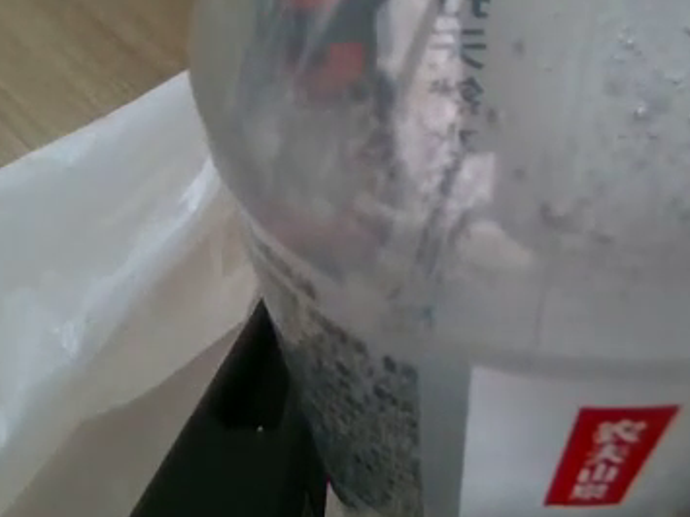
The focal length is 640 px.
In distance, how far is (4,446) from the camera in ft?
0.564

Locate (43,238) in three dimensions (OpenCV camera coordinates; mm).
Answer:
(-85, -6, 196)

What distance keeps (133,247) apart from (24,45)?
0.111 meters

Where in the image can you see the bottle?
(597, 210)

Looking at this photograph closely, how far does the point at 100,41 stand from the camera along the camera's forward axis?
25.7 centimetres

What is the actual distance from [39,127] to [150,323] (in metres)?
0.086

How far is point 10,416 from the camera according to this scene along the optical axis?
0.572ft

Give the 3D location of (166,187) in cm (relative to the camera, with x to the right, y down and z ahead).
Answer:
(-5.4, -2.2, 20.5)

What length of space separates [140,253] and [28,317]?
3.3 centimetres

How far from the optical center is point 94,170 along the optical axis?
20.7 cm

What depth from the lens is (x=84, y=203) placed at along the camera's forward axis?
0.202 meters

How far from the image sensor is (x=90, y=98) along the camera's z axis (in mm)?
237

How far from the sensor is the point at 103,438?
6.99 inches

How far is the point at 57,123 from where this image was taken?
0.229m
